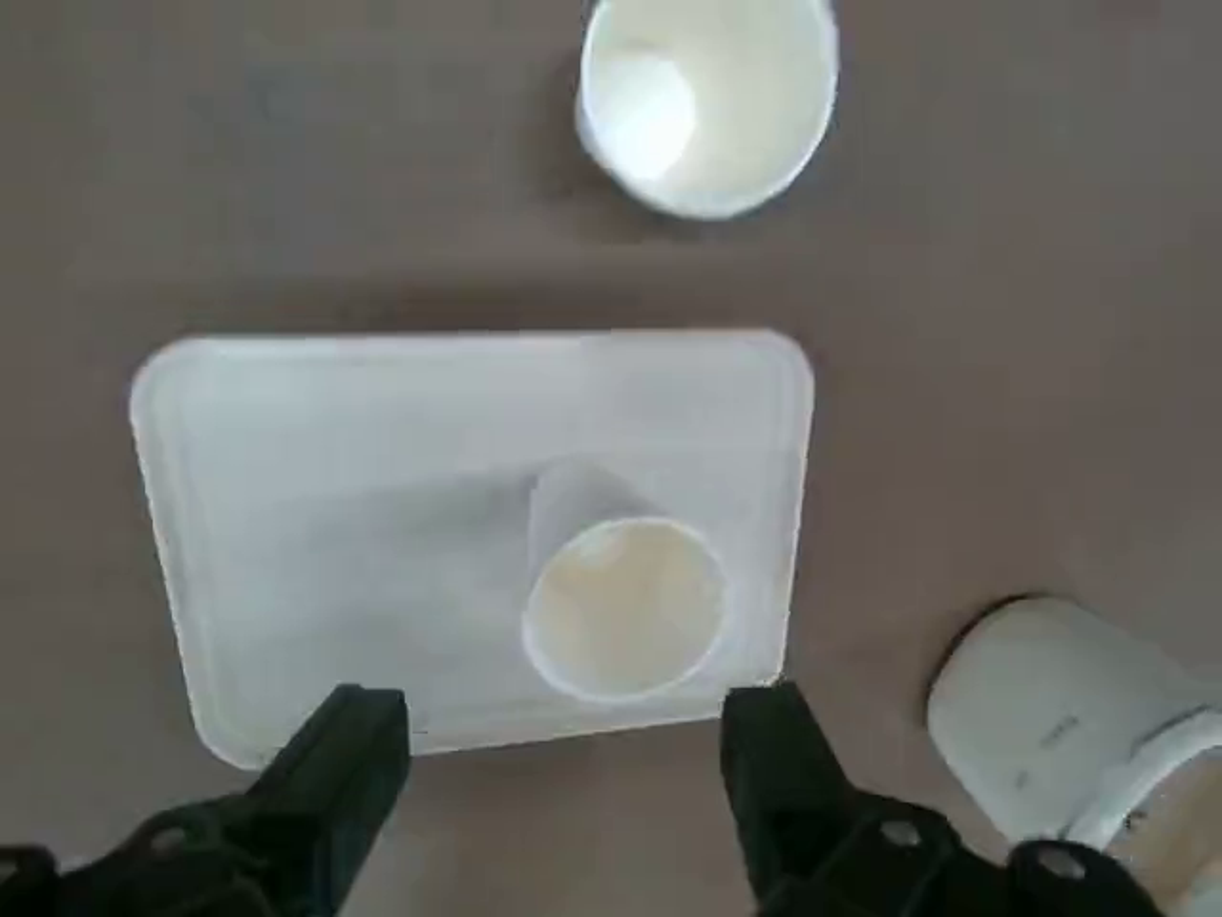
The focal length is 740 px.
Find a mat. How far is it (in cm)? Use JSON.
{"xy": [344, 480], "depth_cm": 33.5}
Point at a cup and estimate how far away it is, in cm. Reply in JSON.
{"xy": [707, 98], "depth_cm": 30.2}
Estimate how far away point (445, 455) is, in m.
0.341
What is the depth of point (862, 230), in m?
0.350
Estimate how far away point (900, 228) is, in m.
0.354
